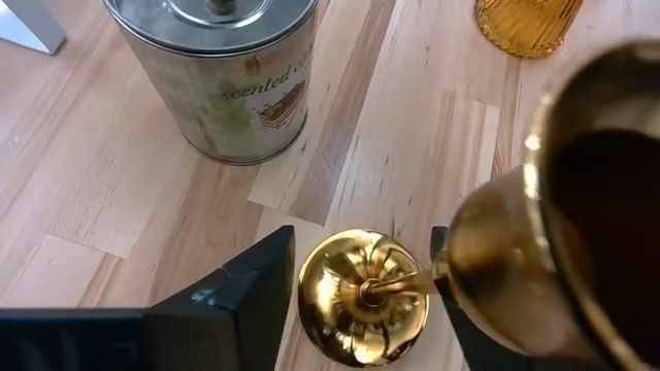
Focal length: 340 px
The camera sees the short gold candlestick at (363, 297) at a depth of 16.8cm.
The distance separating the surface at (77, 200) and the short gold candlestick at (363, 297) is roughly 15.7cm.
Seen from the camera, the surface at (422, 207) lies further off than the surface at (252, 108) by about 6.0cm.
